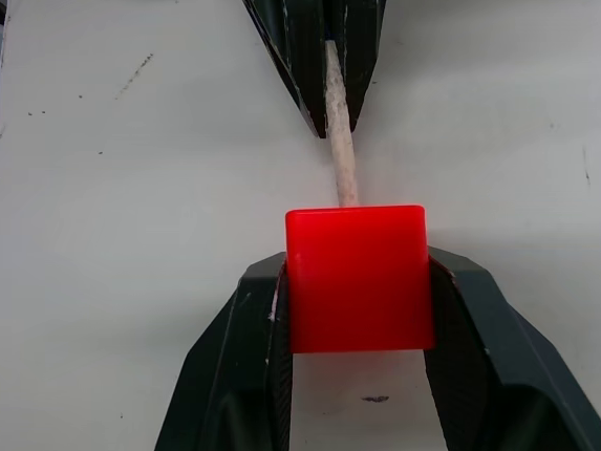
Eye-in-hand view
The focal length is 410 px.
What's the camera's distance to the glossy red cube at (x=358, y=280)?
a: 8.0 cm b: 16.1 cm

a: 8.0 cm

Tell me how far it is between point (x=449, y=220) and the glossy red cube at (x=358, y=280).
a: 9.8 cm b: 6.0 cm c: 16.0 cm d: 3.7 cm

d: 3.7 cm

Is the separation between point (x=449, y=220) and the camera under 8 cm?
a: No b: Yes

a: No

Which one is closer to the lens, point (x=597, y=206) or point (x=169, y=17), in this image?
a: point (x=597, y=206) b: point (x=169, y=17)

a: point (x=597, y=206)

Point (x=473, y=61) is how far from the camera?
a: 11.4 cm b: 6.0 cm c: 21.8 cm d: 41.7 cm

a: 11.4 cm

